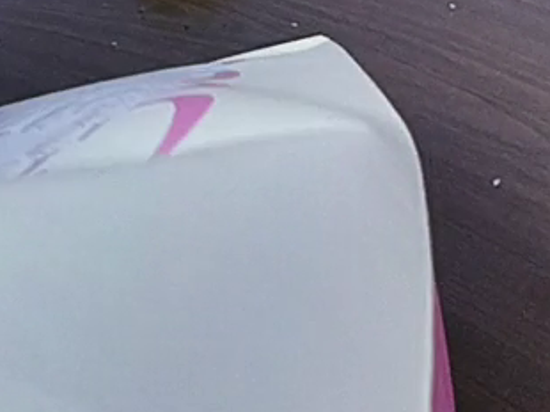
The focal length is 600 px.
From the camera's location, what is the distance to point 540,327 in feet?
0.879

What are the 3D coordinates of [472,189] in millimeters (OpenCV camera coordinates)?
(110, -11, 325)

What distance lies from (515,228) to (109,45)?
1.094ft

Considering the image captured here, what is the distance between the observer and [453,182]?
33.0 centimetres

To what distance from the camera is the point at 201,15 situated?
1.544 feet

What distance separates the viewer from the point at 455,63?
394mm

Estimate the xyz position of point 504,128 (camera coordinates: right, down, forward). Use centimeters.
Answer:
(14.1, -4.9, 35.1)

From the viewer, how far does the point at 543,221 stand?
1.001 ft

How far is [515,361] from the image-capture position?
10.18 inches

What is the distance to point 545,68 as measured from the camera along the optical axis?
1.256ft

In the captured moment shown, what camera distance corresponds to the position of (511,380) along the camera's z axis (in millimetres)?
253

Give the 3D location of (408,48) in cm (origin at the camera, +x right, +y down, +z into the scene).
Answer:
(9.5, -11.0, 40.8)

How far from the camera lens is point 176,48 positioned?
0.444 meters
